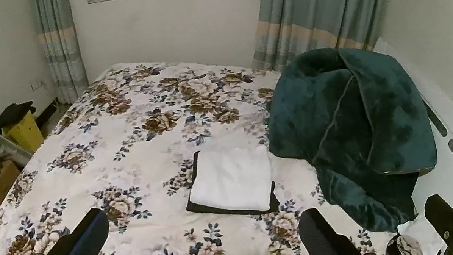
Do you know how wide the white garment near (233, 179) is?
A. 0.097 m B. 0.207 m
B. 0.207 m
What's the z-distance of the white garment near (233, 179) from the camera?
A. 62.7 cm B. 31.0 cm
A. 62.7 cm
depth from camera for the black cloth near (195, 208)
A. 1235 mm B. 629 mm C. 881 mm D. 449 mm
B. 629 mm
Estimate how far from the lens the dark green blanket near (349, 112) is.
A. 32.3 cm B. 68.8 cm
B. 68.8 cm
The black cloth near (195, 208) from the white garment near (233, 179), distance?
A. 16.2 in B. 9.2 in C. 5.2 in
C. 5.2 in
